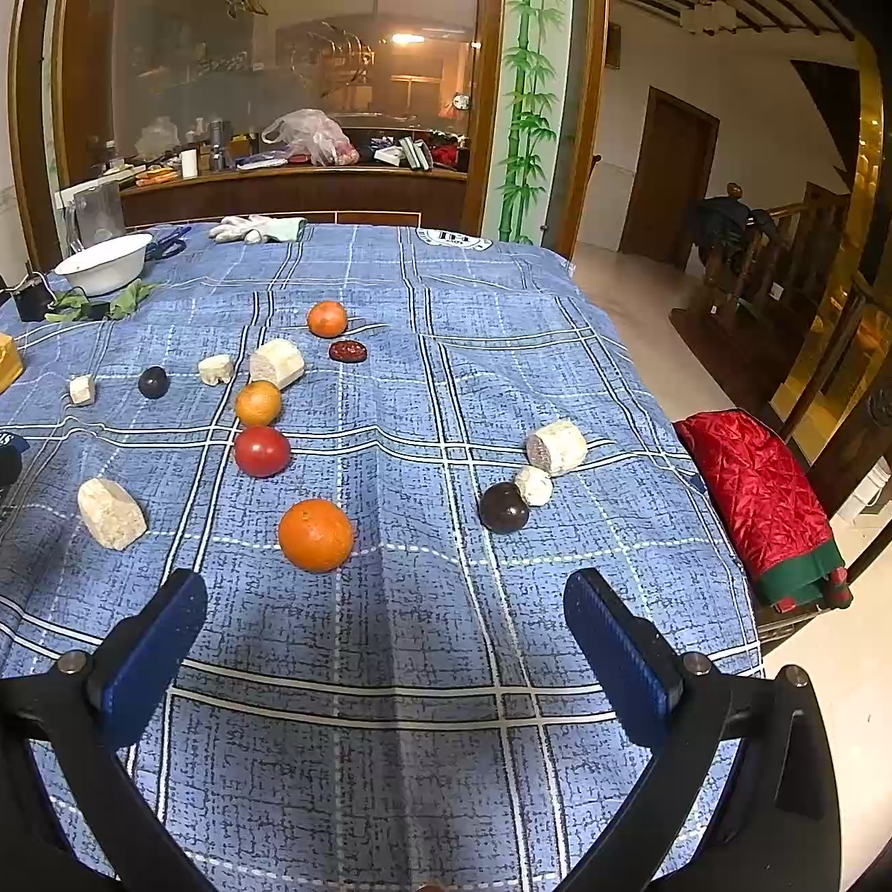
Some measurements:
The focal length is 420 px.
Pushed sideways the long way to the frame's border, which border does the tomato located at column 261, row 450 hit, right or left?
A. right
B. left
A
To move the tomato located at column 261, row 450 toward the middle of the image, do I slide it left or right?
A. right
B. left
A
